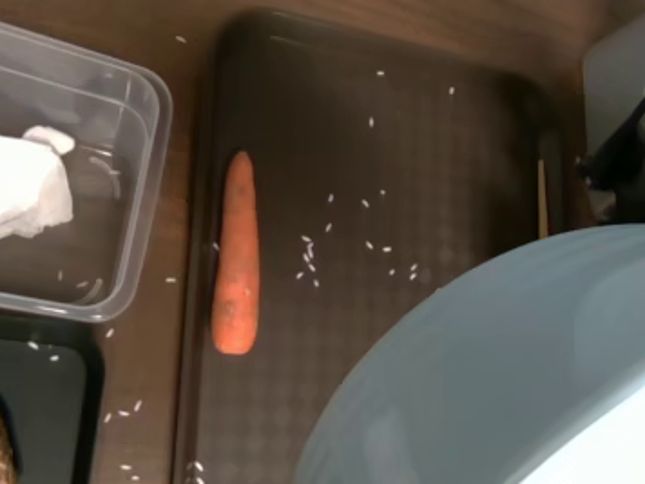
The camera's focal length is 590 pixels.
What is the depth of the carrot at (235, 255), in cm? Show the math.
True size ≈ 13.2 cm
Opposite edges: (235, 158), (235, 354)
Apparent size = 354 - 158 = 196 px
Distance from the camera = focal length · true size / apparent size = 590 · 13.2 / 196 = 39.7 cm
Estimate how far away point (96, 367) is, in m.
0.356
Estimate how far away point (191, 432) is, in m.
0.368
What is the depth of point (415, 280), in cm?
43.5
